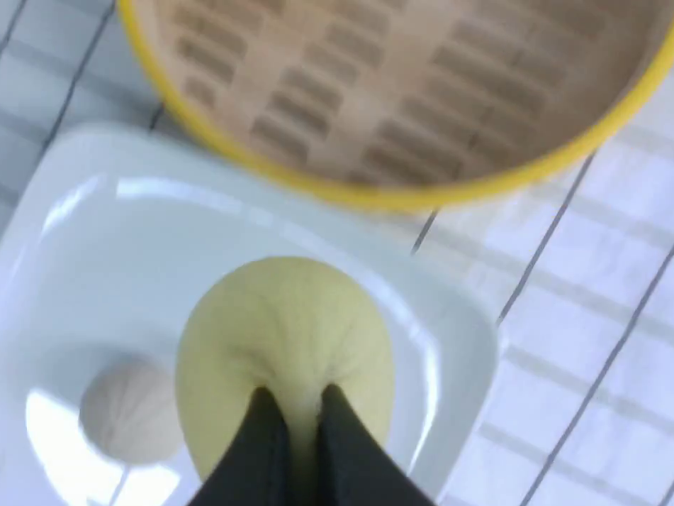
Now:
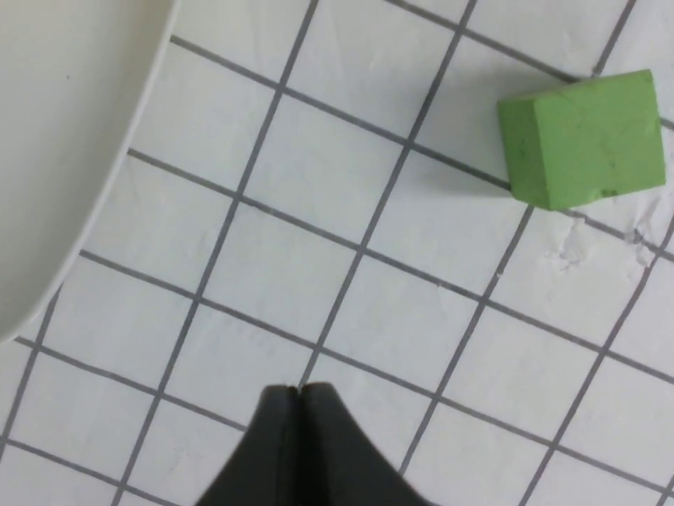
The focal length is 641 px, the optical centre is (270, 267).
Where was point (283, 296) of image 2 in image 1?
out of view
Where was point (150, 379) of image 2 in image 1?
out of view
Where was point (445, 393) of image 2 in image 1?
out of view
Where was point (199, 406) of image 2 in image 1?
out of view
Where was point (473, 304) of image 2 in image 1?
out of view
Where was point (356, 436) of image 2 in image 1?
on the gripper
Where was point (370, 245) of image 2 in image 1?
out of view
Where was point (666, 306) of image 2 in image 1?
out of view
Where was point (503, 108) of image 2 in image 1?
out of view
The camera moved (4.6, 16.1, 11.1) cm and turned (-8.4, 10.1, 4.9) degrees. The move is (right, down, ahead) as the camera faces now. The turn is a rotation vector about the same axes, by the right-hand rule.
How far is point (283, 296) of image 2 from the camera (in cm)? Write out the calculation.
Same point in image 1: out of view, so can't triangulate
Estimated depth ≈ 23.5 cm
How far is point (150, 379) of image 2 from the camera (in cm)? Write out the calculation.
Same point in image 1: out of view, so can't triangulate
Estimated depth ≈ 24.3 cm
